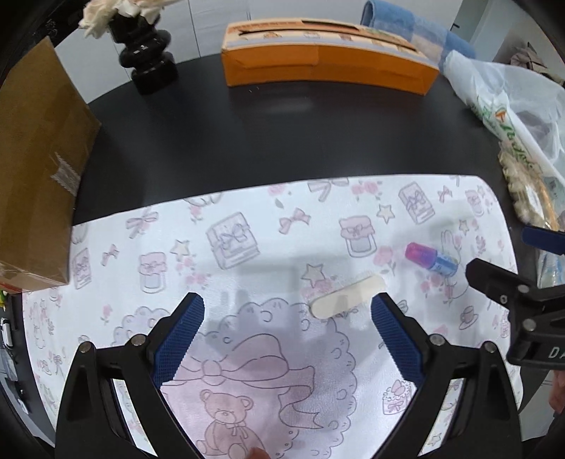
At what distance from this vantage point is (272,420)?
0.425 ft

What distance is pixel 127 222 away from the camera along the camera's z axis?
17.9cm

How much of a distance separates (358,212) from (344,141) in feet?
0.283

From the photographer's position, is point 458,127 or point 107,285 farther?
point 458,127

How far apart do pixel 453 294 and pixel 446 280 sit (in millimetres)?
18

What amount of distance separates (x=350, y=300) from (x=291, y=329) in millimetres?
51

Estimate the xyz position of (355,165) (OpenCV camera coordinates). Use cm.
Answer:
(6.9, -7.0, 20.8)

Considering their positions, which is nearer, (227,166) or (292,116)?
(227,166)

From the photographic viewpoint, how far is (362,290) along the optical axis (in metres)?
0.160

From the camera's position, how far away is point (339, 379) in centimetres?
14.3

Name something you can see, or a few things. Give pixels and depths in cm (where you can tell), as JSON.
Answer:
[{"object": "cardboard box", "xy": [35, 169]}, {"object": "patterned mat", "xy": [247, 247], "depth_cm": 17.6}, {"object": "beige flat stick", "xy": [347, 296], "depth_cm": 15.8}, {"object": "orange tissue box", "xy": [324, 64], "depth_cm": 22.7}, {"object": "pink-capped blue tube", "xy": [430, 258], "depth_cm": 16.2}, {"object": "black table", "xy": [282, 141], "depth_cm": 21.4}]

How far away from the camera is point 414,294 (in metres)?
0.167

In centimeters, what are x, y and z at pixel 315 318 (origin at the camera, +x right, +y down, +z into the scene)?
(2.2, 6.6, 16.0)

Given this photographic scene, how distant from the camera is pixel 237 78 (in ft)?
0.768

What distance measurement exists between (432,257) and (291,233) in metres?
0.128

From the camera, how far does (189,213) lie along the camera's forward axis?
7.25 inches

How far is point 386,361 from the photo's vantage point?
0.148 metres

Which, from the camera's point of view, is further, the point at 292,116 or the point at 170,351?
the point at 292,116
